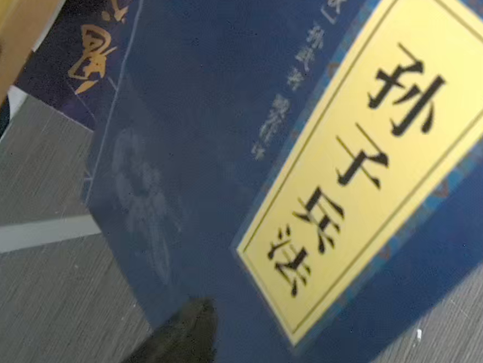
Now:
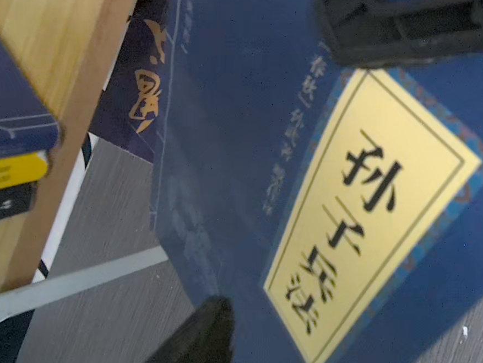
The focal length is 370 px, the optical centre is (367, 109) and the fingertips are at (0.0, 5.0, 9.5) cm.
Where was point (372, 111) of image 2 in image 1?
[414, 21]
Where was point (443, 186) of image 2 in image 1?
out of view
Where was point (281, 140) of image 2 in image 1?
[289, 66]
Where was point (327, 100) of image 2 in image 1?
[358, 12]
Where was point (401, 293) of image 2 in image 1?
[428, 226]
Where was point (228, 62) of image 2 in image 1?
out of view
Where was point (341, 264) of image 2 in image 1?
[352, 202]
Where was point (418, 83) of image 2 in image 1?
out of view
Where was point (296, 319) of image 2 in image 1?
[278, 281]
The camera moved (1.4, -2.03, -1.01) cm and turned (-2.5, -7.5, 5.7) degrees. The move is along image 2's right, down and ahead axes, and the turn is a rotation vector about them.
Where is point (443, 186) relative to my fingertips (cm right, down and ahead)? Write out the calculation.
Same point in image 1: out of view, so can't triangulate
Depth ≈ 7.9 cm
Right of the camera ≈ 1.6 cm
Down from the camera ≈ 1.5 cm
From the fingertips = (right, down, depth) - fingertips = (1.6, 1.5, 7.9) - (0.0, 5.0, 9.5) = (1.6, -3.5, -1.6) cm
If I closed now, would that point be between the fingertips? no
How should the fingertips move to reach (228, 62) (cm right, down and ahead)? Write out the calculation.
Same point in image 1: out of view, so can't triangulate
Depth ≈ 12.8 cm
Right of the camera = (x - centre x) · depth / focal length = (228 - 367) · 12.8 / 370 = -4.8 cm
Down from the camera = (y - centre y) · depth / focal length = (62 - 109) · 12.8 / 370 = -1.6 cm
From the fingertips = (right, down, depth) - fingertips = (-4.8, -1.6, 12.8) - (0.0, 5.0, 9.5) = (-4.8, -6.6, 3.3) cm
If I closed now, would that point be between the fingertips? no
